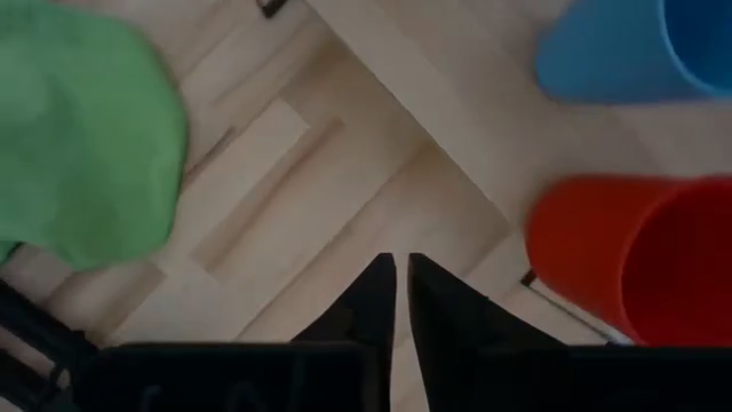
What depth would a depth sensor at the camera report for the spot at <70, 117> in inches?
=> 11.9 inches or so.
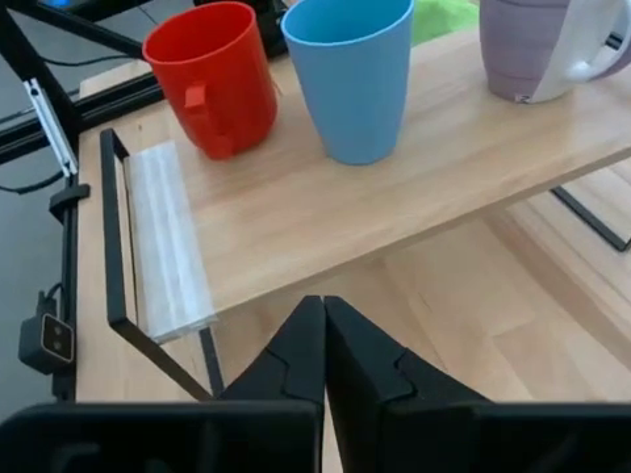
What depth would a depth sensor at the camera report for the spot at <467, 107> in inches?
=> 13.3 inches or so.
